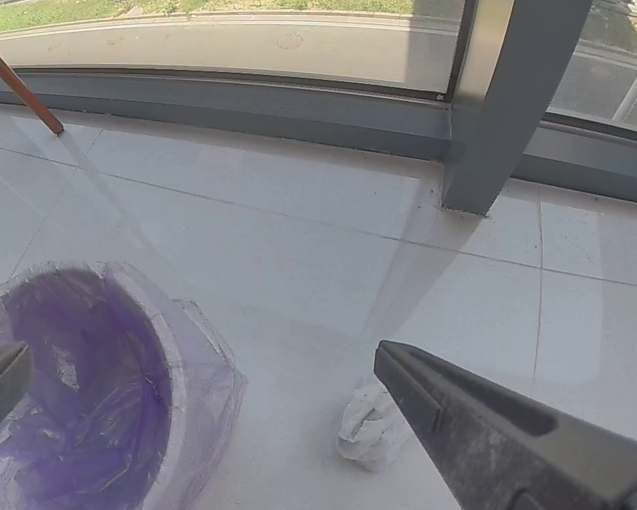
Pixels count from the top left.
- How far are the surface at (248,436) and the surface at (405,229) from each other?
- about 32.8 centimetres
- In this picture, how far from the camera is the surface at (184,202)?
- about 54.7 centimetres
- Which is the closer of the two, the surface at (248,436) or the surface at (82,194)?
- the surface at (248,436)
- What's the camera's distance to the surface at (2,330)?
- about 25.0 centimetres
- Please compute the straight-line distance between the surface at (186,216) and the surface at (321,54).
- about 32.9 centimetres
